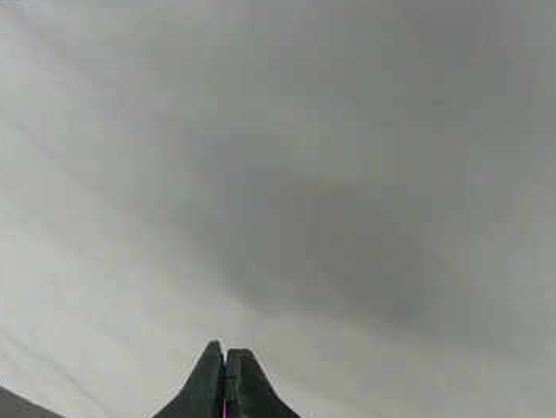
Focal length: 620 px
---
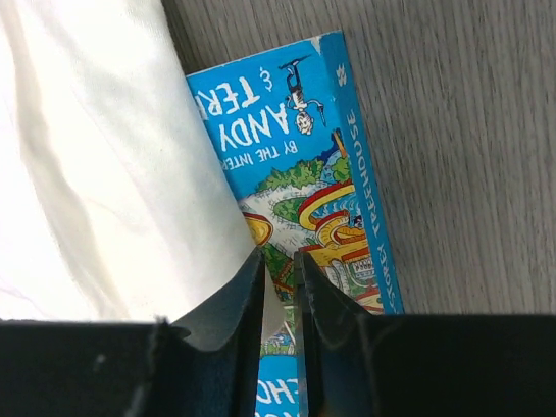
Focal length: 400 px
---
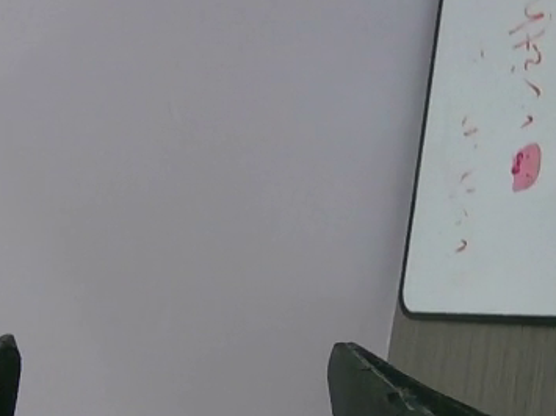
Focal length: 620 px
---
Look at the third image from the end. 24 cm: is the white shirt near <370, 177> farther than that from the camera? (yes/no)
no
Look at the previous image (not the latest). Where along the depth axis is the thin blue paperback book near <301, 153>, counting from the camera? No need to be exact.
around 14 cm
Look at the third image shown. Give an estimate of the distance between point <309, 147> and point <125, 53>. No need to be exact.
around 17 cm
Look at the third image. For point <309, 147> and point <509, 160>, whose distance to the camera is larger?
point <309, 147>
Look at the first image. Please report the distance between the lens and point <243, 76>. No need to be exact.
around 12 cm
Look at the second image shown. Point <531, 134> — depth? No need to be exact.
around 12 cm
